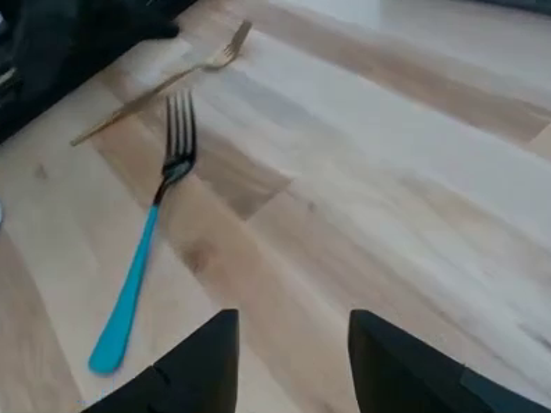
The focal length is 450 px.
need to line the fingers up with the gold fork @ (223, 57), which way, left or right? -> left
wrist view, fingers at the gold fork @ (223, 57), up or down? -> up
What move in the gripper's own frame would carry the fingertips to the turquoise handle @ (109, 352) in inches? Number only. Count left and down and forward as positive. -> (3.5, 3.3, 4.6)
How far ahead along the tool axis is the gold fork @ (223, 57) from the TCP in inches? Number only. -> 12.9
